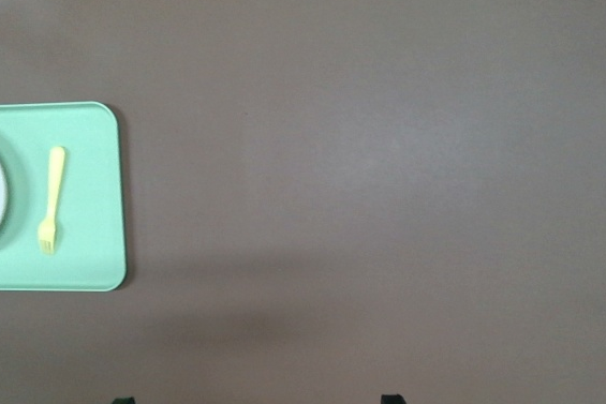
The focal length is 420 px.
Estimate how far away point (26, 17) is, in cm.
57.0
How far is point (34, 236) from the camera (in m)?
0.605
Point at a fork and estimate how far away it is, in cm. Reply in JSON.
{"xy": [56, 159], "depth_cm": 58.5}
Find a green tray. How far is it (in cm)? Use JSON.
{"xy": [87, 263], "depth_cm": 60.1}
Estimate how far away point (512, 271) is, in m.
0.545
